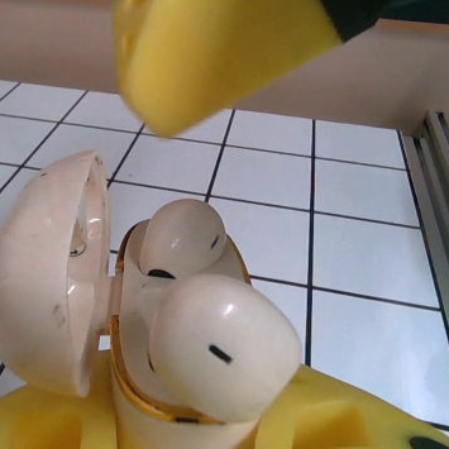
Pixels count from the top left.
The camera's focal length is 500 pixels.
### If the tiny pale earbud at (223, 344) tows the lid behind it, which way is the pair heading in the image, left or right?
right

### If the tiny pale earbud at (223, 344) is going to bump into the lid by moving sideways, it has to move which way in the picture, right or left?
left

